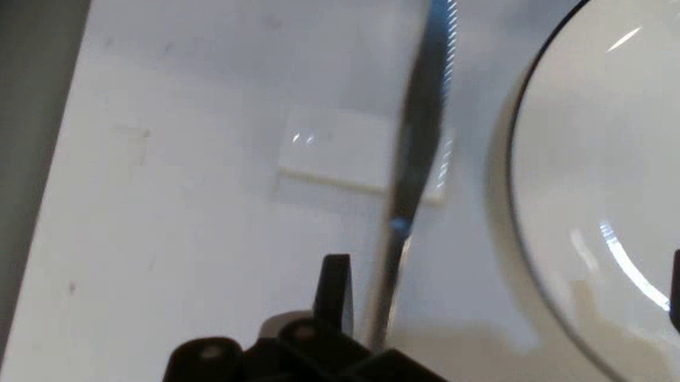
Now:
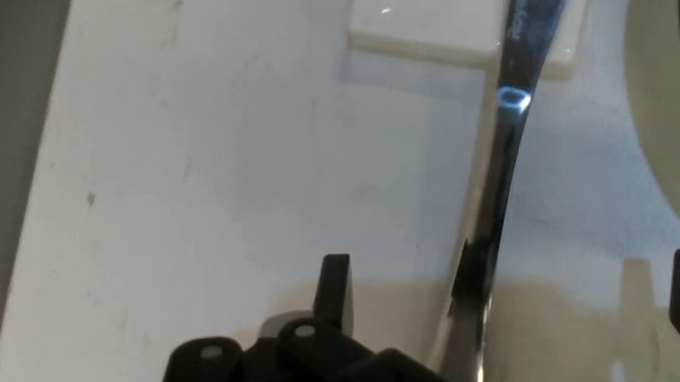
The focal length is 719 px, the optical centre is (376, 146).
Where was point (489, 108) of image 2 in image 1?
[384, 227]
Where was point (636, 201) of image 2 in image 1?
[488, 303]
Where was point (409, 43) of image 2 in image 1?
[323, 178]
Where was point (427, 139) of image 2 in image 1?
[336, 249]
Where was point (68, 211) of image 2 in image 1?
[52, 300]
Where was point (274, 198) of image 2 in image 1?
[217, 293]
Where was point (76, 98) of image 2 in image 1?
[62, 208]
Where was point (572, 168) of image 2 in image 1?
[442, 276]
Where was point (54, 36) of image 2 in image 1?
[45, 155]
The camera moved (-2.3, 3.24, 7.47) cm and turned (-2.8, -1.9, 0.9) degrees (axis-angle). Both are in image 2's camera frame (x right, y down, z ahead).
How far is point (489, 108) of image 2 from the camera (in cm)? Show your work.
In image 1: (384, 227)
Lens distortion: small
Corrected for the turn = (384, 227) rotated by (2.8, 1.9, -0.9) degrees = (409, 191)
Disparity in y = 191 - 108 = 83 px
Pixels from centre = 191 - 146 = 45 px
Depth = (focal length * move down - pixels from centre * move ahead) / disparity = (719 * 3.24 - 45 * 7.47) / 83 = (2329.56 - 336.15) / 83 = 1993.41 / 83 = 24.0 cm
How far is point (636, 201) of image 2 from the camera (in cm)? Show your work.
In image 1: (488, 303)
Lens distortion: small
Corrected for the turn = (488, 303) rotated by (2.8, 1.9, -0.9) degrees = (514, 265)
Disparity in x = 514 - 636 = -122 px
Pixels from centre = 514 - 376 = 138 px
Depth = (focal length * move right - pixels from centre * move ahead) / disparity = (719 * (-2.3) - 138 * 7.47) / (-122) = (-1653.7 - 1030.86) / (-122) = -2684.56 / (-122) = 22.0 cm
